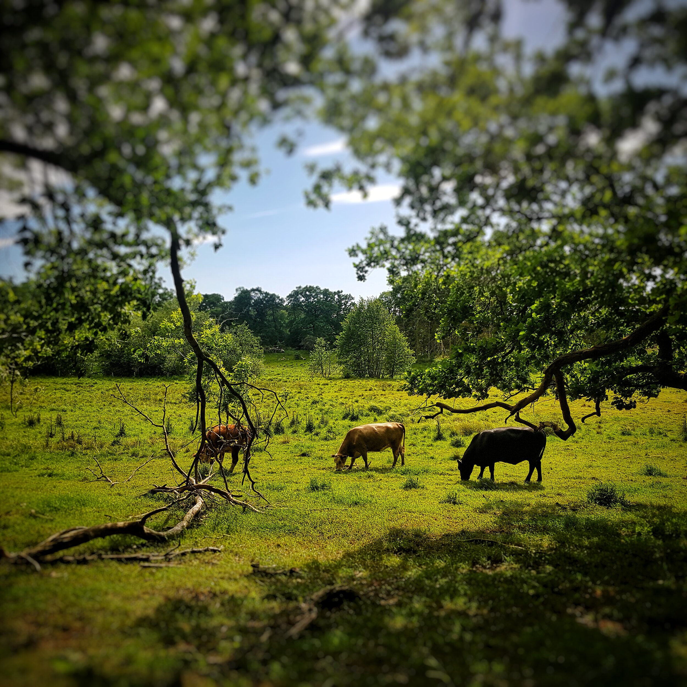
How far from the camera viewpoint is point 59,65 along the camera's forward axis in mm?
4059

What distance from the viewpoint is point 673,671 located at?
3.42 metres

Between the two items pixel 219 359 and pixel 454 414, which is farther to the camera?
pixel 454 414

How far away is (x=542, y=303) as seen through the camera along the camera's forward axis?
28.7 feet

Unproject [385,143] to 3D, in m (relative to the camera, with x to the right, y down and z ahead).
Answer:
(0.55, -2.60, 5.30)

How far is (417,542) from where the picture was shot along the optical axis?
29.8 ft

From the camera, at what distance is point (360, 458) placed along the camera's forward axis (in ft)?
71.2

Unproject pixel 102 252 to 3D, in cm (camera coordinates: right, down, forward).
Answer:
(-397, -149, 671)

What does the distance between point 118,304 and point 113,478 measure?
9.92m

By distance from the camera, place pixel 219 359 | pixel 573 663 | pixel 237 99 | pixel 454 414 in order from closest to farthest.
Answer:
pixel 573 663
pixel 237 99
pixel 219 359
pixel 454 414

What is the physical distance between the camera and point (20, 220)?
533 centimetres

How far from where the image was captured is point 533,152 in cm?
505

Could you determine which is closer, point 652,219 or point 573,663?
point 573,663

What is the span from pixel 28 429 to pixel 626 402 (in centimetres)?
2615

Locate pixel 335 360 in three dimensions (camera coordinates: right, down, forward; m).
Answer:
(-1.24, 2.66, 62.22)

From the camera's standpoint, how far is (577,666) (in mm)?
3674

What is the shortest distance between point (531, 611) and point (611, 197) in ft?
18.0

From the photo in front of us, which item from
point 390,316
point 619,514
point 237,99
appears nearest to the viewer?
point 237,99

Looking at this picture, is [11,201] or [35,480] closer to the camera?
[11,201]

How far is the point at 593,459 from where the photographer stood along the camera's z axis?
19.0 meters

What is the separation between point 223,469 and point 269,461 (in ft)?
32.9

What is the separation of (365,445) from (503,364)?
9.42 m

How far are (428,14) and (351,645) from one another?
6838 mm
